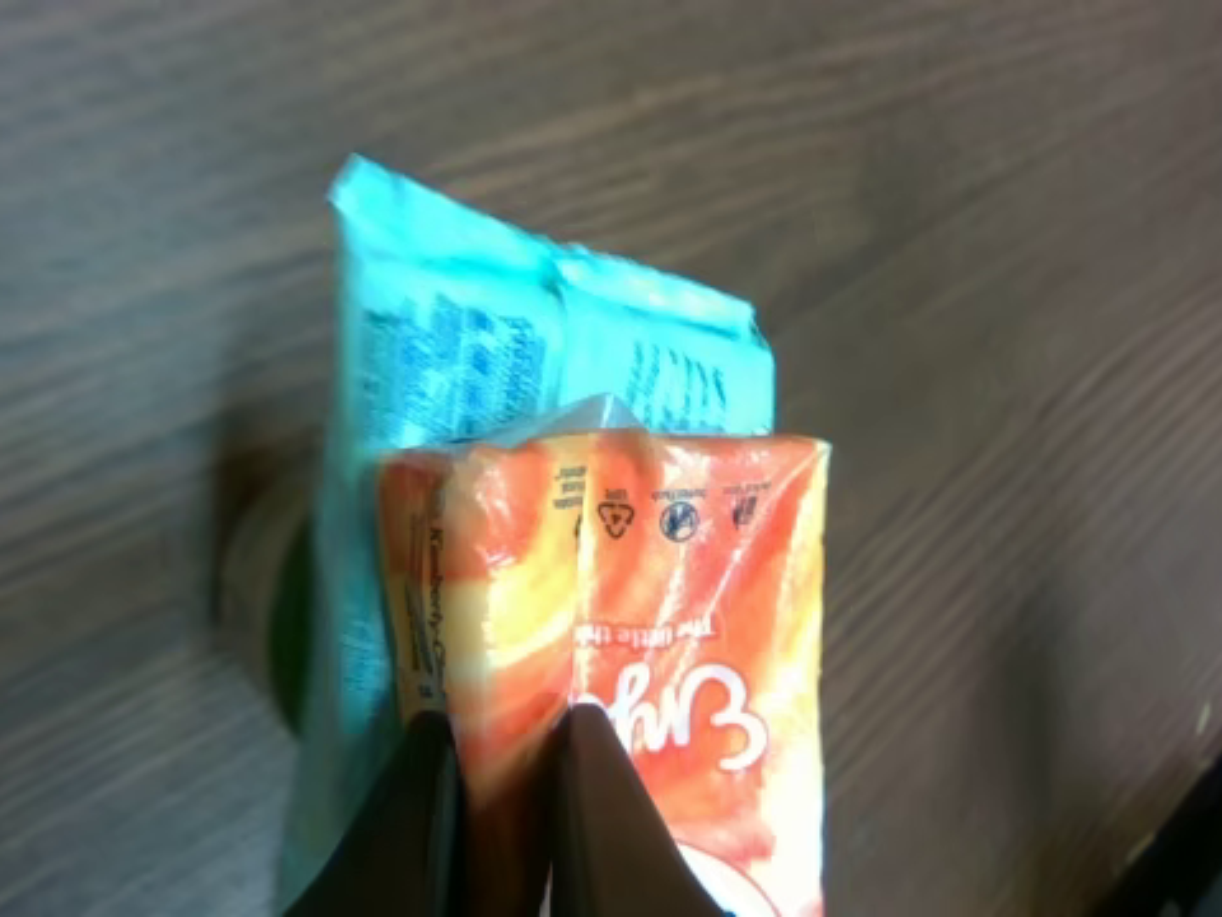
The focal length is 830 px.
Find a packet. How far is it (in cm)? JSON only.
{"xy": [602, 556], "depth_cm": 9.3}
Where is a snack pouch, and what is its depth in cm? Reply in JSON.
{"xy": [500, 322], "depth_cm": 11.5}
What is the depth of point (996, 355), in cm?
32.5
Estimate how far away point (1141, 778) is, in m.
0.360
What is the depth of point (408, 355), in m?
0.109
